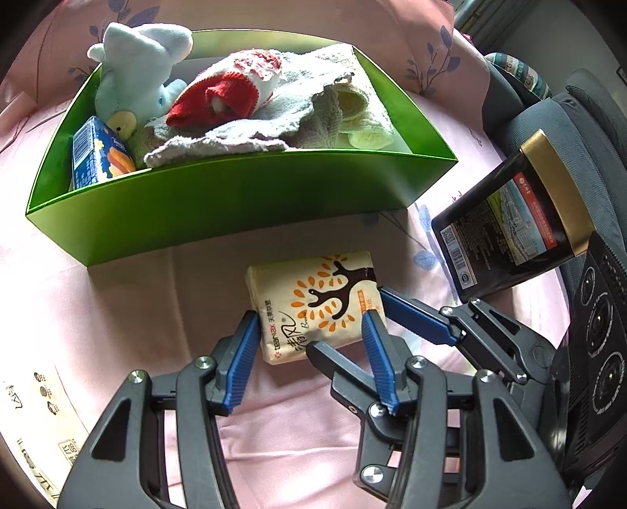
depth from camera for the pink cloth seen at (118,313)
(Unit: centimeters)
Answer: 10.4
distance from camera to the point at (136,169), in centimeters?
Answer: 12.3
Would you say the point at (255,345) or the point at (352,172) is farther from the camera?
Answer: point at (352,172)
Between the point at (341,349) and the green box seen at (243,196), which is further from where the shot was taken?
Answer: point at (341,349)
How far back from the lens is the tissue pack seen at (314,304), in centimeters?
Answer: 12.0
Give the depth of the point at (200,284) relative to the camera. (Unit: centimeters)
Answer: 13.0
